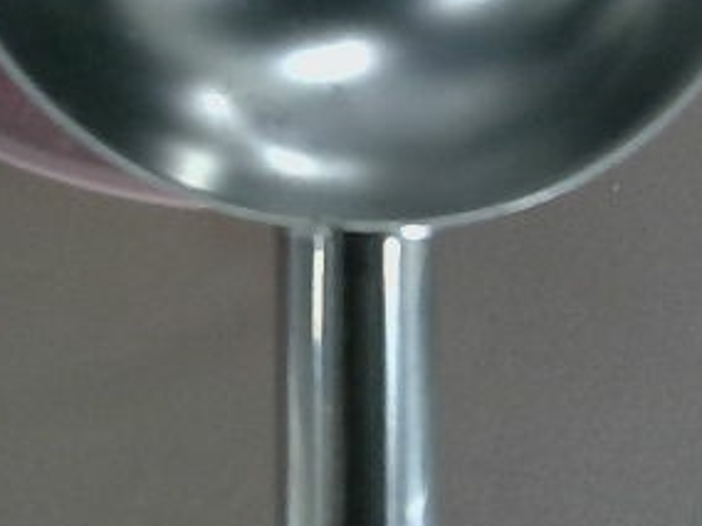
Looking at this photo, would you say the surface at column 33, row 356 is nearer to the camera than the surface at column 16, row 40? no
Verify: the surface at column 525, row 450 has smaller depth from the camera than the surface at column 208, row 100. no
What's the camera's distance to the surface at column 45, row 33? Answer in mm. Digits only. 129
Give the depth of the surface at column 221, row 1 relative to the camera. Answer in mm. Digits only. 129
